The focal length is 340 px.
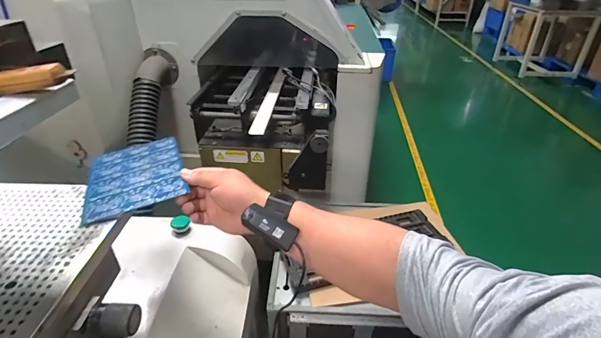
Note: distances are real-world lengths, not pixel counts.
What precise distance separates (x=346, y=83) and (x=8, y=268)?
89.4 centimetres

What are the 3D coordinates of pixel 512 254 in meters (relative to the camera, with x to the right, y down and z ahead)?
(1.405, 0.564, 2.257)

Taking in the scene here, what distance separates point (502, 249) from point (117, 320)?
2.51 m

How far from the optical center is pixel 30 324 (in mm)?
316

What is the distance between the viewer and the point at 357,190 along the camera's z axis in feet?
4.02

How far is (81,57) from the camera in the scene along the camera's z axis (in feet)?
2.82

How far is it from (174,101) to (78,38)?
0.34m

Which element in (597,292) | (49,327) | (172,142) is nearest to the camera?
(597,292)

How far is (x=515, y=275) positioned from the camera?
32.5 centimetres

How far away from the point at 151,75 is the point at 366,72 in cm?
66.2

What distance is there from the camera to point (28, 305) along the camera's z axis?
0.33m

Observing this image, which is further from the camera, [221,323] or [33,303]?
[221,323]

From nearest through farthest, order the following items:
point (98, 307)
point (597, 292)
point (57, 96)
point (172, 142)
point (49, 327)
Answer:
point (597, 292), point (57, 96), point (49, 327), point (98, 307), point (172, 142)

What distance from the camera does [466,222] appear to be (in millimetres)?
2392

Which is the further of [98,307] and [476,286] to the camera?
[98,307]

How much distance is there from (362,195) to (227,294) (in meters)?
0.69

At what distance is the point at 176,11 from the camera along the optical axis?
3.211 ft

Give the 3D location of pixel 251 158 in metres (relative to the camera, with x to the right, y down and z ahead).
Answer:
(-0.144, -0.032, 0.996)

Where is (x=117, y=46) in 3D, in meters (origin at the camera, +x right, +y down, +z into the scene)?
(-0.511, -0.342, 0.950)

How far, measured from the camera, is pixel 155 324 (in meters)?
0.53

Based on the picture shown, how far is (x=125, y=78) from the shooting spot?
98.2 centimetres

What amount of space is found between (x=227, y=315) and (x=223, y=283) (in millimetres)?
62

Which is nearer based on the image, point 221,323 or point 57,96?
point 57,96
